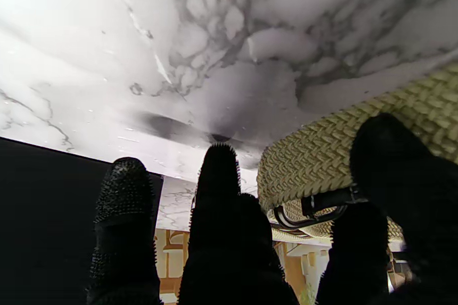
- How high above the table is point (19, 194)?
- It's 1.1 in up.
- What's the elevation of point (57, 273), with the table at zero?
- Its height is 2.6 in.
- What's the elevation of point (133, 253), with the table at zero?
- It's 2.3 in up.
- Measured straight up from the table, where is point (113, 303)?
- It's 2.9 in up.
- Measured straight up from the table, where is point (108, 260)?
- It's 2.4 in up.
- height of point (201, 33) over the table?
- Its height is 0.0 in.
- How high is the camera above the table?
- The camera is at 2.4 in.
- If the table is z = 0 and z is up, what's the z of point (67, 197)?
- Its height is 1.0 in.
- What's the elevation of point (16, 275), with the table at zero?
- It's 2.7 in up.
